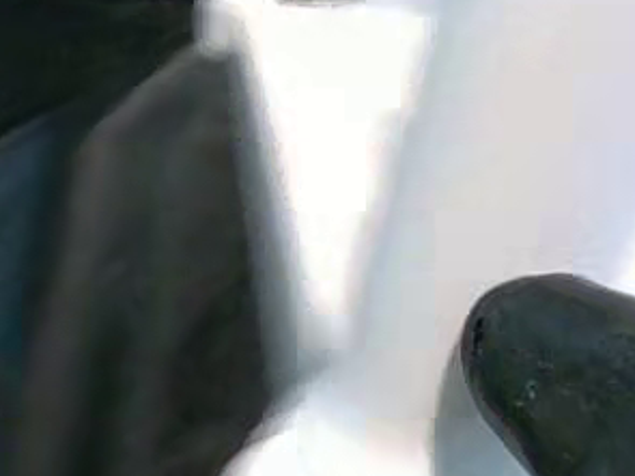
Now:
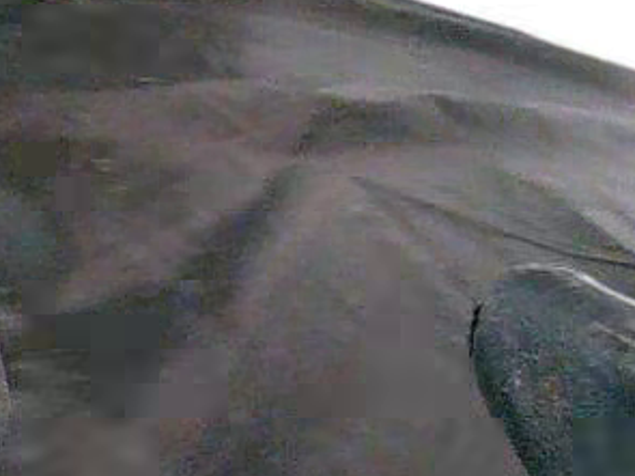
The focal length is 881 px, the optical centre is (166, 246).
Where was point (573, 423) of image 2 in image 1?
on the gripper
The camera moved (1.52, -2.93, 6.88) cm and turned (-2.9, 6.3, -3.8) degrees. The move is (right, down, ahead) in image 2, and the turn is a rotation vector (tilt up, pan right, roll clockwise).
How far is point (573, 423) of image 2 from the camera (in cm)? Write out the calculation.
Same point in image 1: it moves with the camera, so can't triangulate
Depth ≈ 8.2 cm
